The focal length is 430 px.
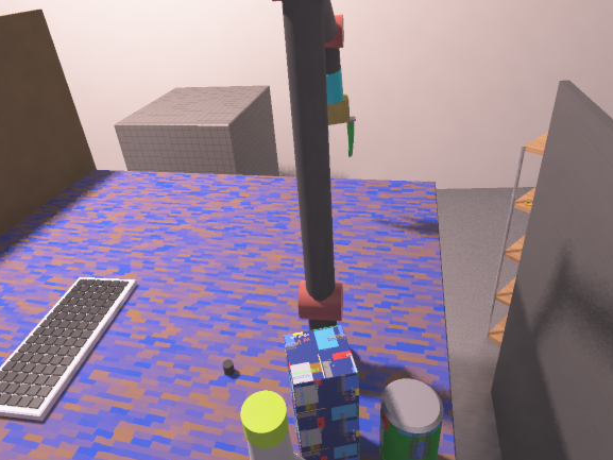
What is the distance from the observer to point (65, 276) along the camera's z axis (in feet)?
2.997

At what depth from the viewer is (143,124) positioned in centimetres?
163.5

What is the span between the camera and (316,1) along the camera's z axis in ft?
1.322

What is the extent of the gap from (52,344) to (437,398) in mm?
628

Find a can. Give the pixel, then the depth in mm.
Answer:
[409, 433], 468 mm

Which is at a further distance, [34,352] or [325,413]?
[34,352]

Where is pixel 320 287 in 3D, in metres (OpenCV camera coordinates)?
(0.018, 0.075, 0.588)

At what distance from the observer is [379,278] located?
84.7 centimetres

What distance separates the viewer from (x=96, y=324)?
2.508 ft

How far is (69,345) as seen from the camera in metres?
0.727

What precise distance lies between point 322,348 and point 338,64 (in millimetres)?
525

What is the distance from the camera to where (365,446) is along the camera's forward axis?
0.579m

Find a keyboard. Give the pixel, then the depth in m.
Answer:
[53, 351], 0.718 m

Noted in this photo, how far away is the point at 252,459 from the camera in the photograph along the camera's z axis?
0.990ft

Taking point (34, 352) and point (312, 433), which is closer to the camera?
point (312, 433)

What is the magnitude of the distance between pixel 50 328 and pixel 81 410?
0.641ft

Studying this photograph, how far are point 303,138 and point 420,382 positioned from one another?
308mm

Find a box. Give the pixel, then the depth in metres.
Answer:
(325,401), 0.457 metres

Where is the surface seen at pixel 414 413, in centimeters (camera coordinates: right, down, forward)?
(11.5, 19.3, 47.9)
